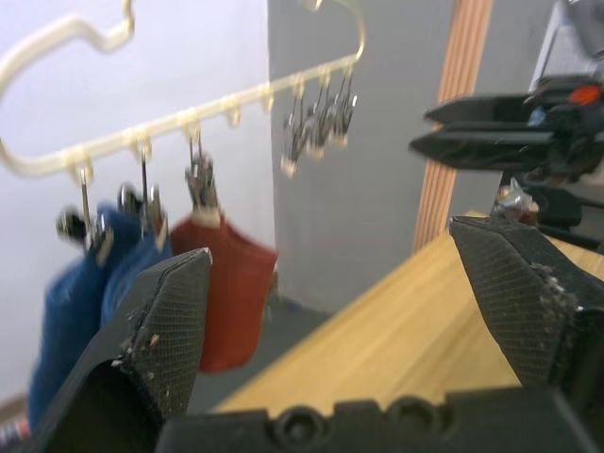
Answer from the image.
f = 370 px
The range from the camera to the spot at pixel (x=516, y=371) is 7.8cm.
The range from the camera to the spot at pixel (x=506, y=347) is 8.1cm.
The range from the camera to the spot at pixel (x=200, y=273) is 9.8cm.
